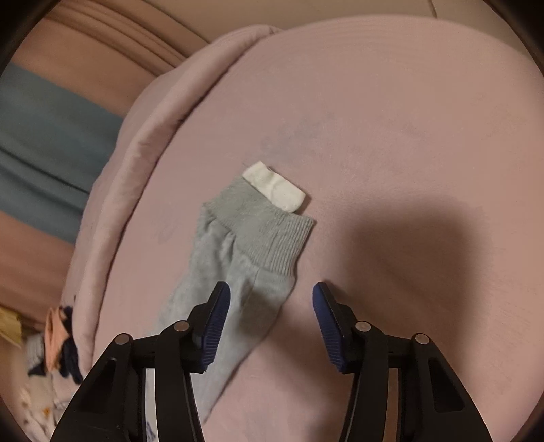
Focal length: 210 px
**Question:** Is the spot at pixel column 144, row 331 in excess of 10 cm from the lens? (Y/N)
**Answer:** Y

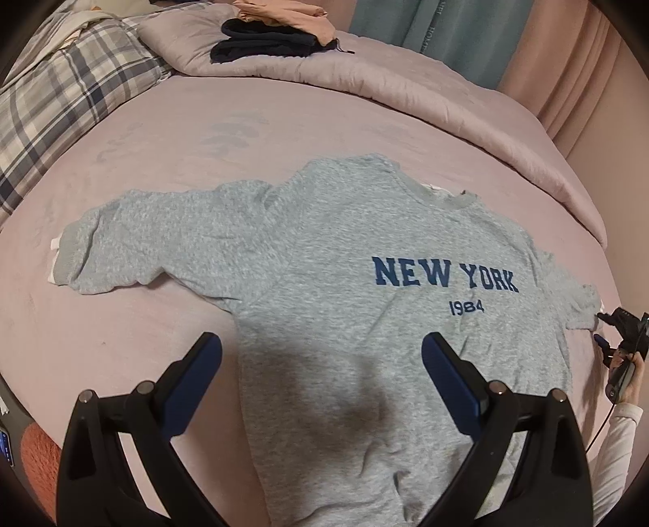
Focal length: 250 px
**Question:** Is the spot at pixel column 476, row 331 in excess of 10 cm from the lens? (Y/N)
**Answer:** Y

